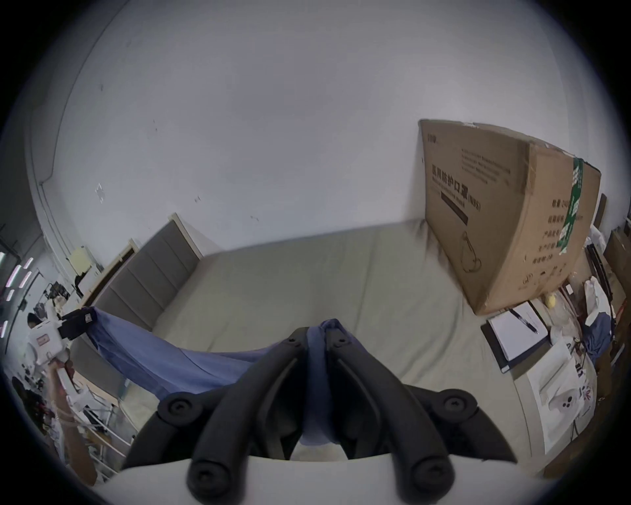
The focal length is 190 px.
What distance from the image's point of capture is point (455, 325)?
0.42 m

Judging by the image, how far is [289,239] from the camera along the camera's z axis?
1.06 metres

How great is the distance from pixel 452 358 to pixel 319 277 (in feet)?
1.81

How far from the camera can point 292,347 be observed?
8.7 cm

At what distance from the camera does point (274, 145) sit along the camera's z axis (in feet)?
2.53

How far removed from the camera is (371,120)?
650 millimetres

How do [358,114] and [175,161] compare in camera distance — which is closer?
[358,114]

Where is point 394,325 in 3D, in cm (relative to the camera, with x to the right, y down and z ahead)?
(23.5, 21.6, 49.7)

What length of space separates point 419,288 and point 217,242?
1.21m

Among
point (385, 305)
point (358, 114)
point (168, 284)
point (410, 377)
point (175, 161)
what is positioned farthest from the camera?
point (168, 284)

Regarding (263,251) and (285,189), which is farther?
(263,251)

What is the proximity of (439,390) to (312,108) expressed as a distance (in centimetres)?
106.3

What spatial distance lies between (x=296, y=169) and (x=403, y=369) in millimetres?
884

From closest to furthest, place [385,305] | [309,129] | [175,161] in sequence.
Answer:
[385,305] → [309,129] → [175,161]

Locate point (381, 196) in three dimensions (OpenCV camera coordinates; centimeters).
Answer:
(32.7, -27.6, 85.9)

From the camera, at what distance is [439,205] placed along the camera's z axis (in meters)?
0.67

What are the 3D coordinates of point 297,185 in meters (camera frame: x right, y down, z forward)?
(-0.087, -0.331, 0.883)

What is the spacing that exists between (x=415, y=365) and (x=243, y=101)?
1.18 m

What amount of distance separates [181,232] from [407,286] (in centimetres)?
137.6

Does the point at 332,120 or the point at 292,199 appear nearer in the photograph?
the point at 332,120

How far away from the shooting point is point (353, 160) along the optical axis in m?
0.78

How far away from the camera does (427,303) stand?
0.52 metres

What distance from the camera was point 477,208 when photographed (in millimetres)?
385
